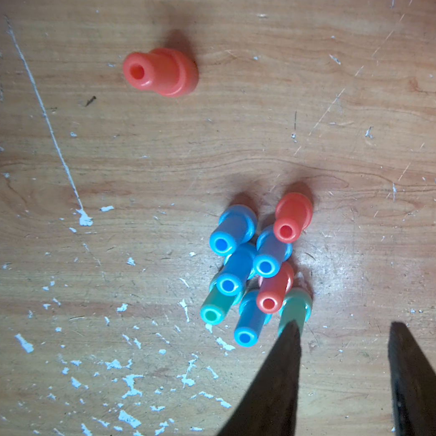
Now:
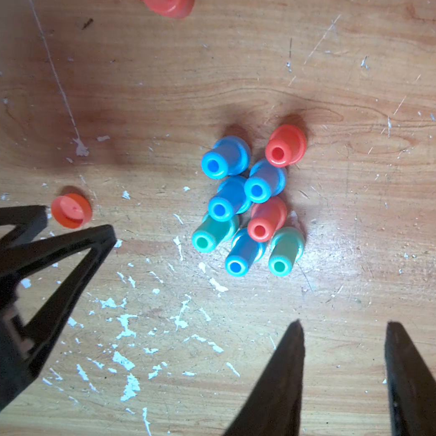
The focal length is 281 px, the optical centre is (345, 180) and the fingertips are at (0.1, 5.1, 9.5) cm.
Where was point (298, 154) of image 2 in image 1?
[305, 222]
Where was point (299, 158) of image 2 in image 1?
[306, 226]
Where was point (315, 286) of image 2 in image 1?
[323, 342]
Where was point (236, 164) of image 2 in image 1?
[243, 235]
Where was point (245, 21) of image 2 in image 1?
[250, 96]
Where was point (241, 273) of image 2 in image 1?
[251, 342]
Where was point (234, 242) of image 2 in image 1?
[242, 307]
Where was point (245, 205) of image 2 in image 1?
[253, 271]
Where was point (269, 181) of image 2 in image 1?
[277, 256]
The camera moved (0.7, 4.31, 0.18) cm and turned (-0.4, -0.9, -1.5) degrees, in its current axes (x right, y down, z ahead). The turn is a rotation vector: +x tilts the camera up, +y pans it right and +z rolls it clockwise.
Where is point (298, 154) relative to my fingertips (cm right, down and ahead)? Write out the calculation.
Same point in image 1: (305, 222)
Lens distortion: small
With the camera's turn undone = (305, 222) rotated by (0.4, 0.9, 1.5) degrees = (308, 219)
Shift in y = 219 - 154 = 65 px
Pixels from centre = 219 - 180 = 39 px
Depth = (focal length × move down - pixels from centre × move ahead) / shift = (281 × 4.31 - 39 × 0.18) / 65 = (1211.11 - 7.02) / 65 = 1204.09 / 65 = 18.5 cm
Right of the camera = (x - centre x) × depth / focal length = (298 - 345) × 18.5 / 281 = -3.1 cm
Down from the camera = (y - centre y) × depth / focal length = (154 - 180) × 18.5 / 281 = -1.7 cm
Offset = (right, down, depth) - fingertips = (-3.1, -1.7, 18.5) - (0.1, 5.1, 9.5) = (-3.2, -6.8, 9.0) cm
Would closing now pinch that exact spot? no
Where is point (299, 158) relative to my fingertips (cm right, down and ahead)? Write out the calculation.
Same point in image 1: (306, 226)
Lens distortion: small, but non-square pixels can throw off triangulation
Estimated depth ≈ 19.6 cm
Right of the camera = (x - centre x) × depth / focal length = (299 - 345) × 19.6 / 281 = -3.2 cm
Down from the camera = (y - centre y) × depth / focal length = (158 - 180) × 19.6 / 281 = -1.5 cm
Offset = (right, down, depth) - fingertips = (-3.2, -1.5, 19.6) - (0.1, 5.1, 9.5) = (-3.3, -6.6, 10.1) cm
Would closing now pinch that exact spot? no
